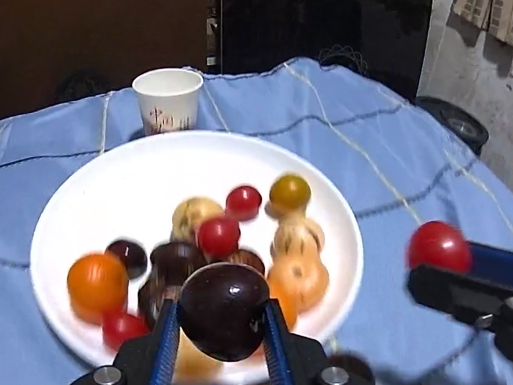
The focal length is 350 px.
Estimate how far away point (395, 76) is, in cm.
131.5
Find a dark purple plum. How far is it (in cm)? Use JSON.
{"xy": [224, 312], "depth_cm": 10.5}
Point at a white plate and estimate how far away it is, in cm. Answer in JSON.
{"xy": [87, 202], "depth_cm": 30.1}
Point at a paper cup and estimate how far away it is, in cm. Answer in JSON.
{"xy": [167, 102], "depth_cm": 32.3}
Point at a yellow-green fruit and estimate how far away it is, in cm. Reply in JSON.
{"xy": [290, 191], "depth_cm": 29.0}
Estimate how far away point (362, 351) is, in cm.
22.7
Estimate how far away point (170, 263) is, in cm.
22.9
